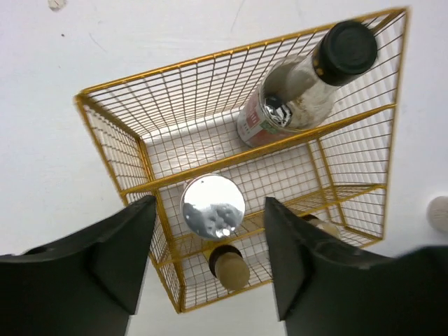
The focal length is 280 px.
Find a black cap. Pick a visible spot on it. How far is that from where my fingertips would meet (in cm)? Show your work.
Where the fingertips would meet: pixel (208, 201), depth ≈ 14.9 cm
Black cap: pixel (346, 52), depth ≈ 15.2 cm
Forward = object depth − fingertip depth = 15.2 − 14.9 = 0.3 cm
Right of the fingertips ≈ 7.7 cm
Down from the fingertips ≈ -8.3 cm
Total distance = √(forward² + right² + down²) = √(0.3² + 7.7² + (-8.3)²) = 11.3 cm
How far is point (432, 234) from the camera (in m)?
0.458
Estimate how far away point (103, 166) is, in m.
0.416
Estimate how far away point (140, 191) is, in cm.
24.4
